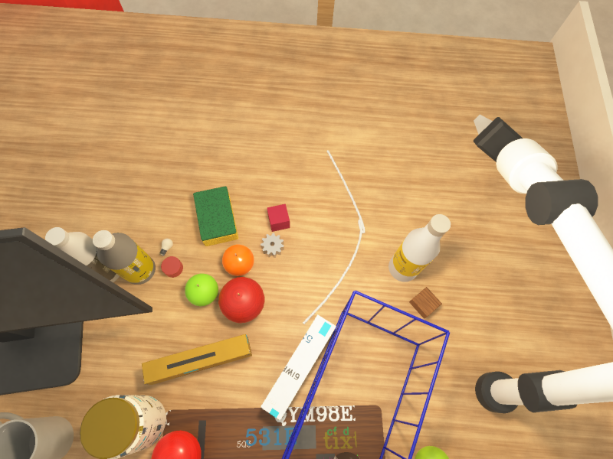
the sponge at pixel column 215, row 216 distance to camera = 82.7 cm.
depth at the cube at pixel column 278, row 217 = 83.0 cm.
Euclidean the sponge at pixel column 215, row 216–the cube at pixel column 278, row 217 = 12.5 cm.
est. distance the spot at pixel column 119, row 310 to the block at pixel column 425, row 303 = 53.0 cm.
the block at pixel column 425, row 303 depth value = 78.7 cm.
